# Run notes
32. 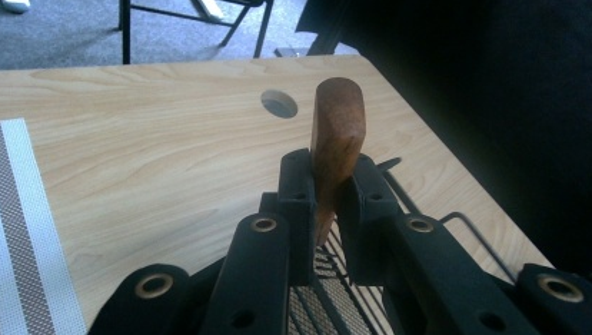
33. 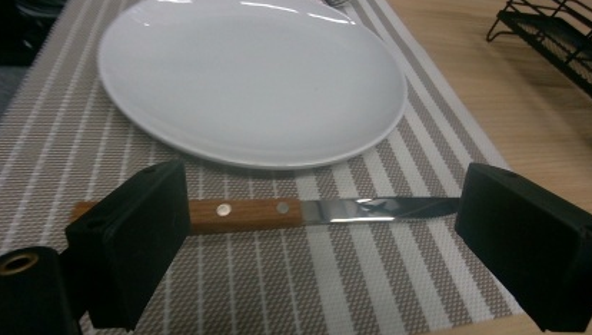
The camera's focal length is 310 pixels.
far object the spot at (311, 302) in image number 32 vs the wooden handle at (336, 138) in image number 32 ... The spot at (311, 302) in image number 32
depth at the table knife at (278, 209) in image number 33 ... 0.146m
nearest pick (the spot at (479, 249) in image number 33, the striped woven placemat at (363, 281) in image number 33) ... The spot at (479, 249) in image number 33
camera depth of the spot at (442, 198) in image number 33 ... 0.176m
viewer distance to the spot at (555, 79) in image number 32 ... 0.994m
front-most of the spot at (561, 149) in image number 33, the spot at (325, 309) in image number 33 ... The spot at (325, 309) in image number 33
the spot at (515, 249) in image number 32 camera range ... 0.411m
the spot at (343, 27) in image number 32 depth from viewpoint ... 1.423m
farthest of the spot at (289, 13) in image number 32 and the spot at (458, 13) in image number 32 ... The spot at (289, 13) in image number 32
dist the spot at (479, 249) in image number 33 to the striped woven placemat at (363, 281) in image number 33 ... 0.066m
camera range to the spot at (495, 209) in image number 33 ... 0.081m
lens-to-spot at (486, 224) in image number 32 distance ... 0.419m
